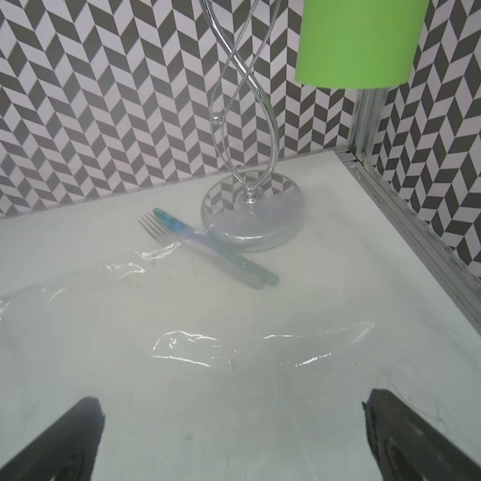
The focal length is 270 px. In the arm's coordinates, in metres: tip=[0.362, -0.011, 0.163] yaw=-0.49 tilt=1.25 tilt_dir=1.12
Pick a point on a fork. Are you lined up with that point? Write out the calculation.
Fork: pixel (159, 229)
Spot straight below the gripper: (227, 470)
Offset right in the picture: about -0.086 m
Offset up in the picture: about 0.265 m
Picture right, in the arm's axes = (cos(yaw), sin(yaw)) = (cos(-0.49), sin(-0.49)) = (0.882, -0.471)
Picture up, in the arm's axes = (-sin(yaw), cos(yaw)) = (0.471, 0.882)
Move = offset right * picture right + offset up * picture up = -0.086 * (0.882, -0.471) + 0.265 * (0.471, 0.882) = (0.049, 0.274) m
New position = tip + move = (0.362, -0.011) + (0.049, 0.274) = (0.411, 0.263) m
Length of the move = sqrt(0.049^2 + 0.274^2) = 0.278 m
Lined up (within 0.02 m)? 0.278 >= 0.02, so no
